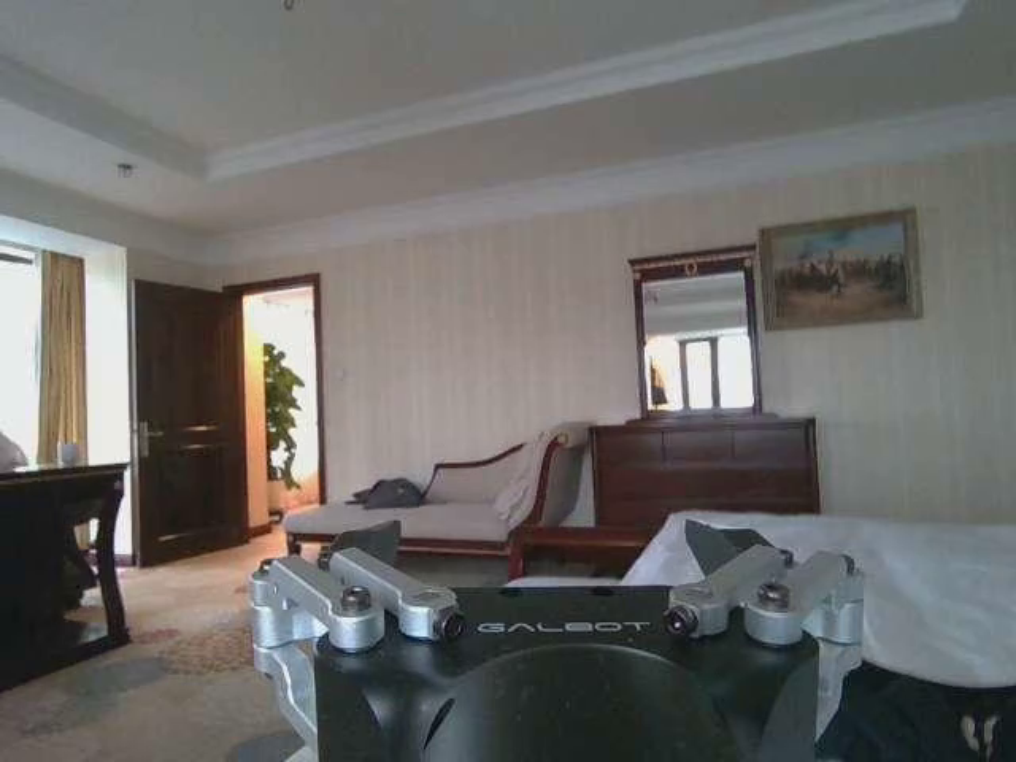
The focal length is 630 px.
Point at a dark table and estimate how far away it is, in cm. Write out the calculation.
Position in the image: (48, 540)
Edges: (65, 467), (65, 665)
Size in the image = 665 - 467 = 198 px
Physical size ≈ 79.8 cm
Depth = focal length · physical size / size in the image = 630 · 79.8 / 198 = 253.9 cm
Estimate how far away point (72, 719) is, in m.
2.076
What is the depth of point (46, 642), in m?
2.607
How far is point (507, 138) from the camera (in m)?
3.457
